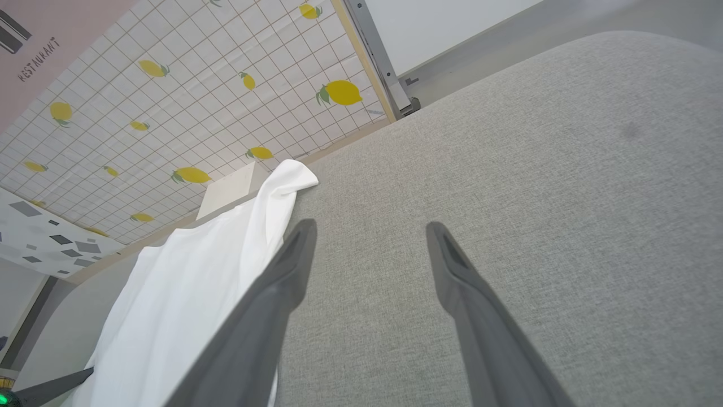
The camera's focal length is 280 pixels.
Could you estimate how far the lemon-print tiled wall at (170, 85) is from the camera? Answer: About 692 millimetres from the camera.
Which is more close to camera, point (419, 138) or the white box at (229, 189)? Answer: That would be point (419, 138).
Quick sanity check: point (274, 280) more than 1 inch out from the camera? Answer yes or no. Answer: yes
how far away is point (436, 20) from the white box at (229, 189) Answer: I'd say 799 millimetres.
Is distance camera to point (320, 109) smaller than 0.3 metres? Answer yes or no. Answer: no
